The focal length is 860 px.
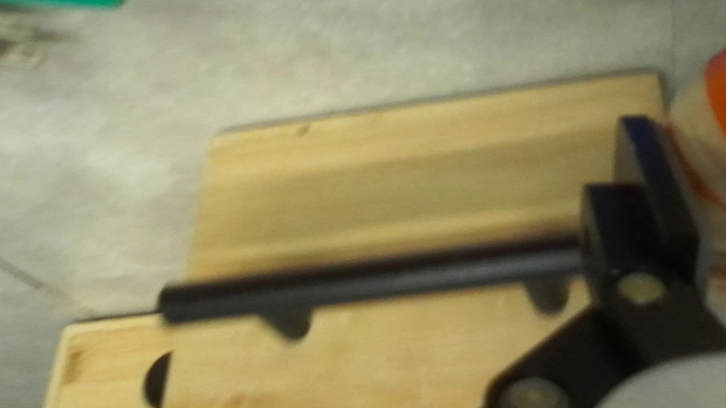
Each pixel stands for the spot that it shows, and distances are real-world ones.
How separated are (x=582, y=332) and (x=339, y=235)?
16.0 cm

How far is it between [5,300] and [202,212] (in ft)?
0.772

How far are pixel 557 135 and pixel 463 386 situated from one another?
0.265 feet

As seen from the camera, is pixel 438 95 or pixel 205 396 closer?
pixel 205 396

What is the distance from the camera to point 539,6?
9.31 inches

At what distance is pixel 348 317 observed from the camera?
9.90 inches

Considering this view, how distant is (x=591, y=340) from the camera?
10.9 centimetres

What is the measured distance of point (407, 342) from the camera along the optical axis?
9.51 inches

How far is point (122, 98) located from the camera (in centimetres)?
29.8

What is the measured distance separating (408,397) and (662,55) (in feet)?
0.419

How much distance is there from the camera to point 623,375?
10.1cm

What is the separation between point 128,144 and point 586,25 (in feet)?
0.566

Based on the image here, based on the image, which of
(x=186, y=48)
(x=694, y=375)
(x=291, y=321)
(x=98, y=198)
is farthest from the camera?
(x=98, y=198)

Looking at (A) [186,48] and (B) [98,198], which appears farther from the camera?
(B) [98,198]

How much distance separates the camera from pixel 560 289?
0.740 ft

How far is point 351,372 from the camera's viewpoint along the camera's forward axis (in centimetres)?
24.4

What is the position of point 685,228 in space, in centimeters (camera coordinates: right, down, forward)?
(4.5, 0.4, 11.4)

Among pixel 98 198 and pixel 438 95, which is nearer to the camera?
pixel 438 95

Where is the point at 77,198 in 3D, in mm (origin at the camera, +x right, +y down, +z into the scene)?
(-113, -3, 370)

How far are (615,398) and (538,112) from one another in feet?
0.628

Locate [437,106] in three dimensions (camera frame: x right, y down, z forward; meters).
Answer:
(0.024, -0.032, 0.277)

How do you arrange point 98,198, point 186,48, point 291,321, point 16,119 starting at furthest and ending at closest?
point 98,198
point 16,119
point 186,48
point 291,321

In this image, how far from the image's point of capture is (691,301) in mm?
106
